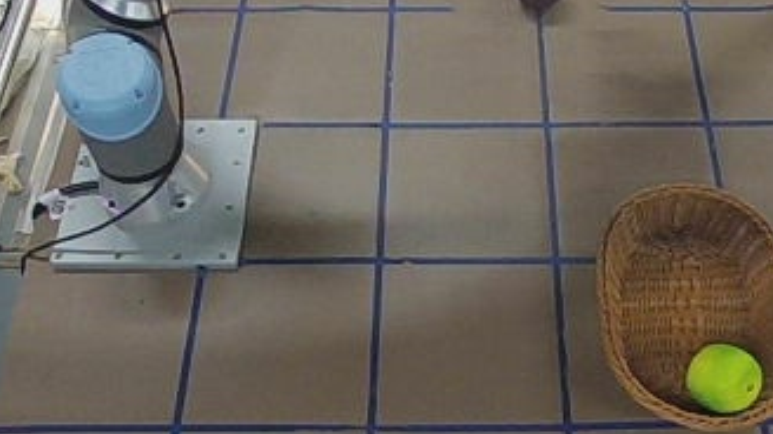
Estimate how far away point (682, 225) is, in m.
1.183
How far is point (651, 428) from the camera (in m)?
1.060
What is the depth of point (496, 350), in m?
1.114
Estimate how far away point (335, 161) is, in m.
1.267
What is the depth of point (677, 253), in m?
1.163
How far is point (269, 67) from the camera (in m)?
1.355
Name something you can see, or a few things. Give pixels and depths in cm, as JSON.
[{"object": "green apple", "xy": [724, 378], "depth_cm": 98.9}]
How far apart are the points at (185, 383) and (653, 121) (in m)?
0.766
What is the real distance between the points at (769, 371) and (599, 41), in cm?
62.4
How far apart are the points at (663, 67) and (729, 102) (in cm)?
11.7
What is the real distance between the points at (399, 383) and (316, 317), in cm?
14.8
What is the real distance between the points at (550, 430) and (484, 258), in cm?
26.2
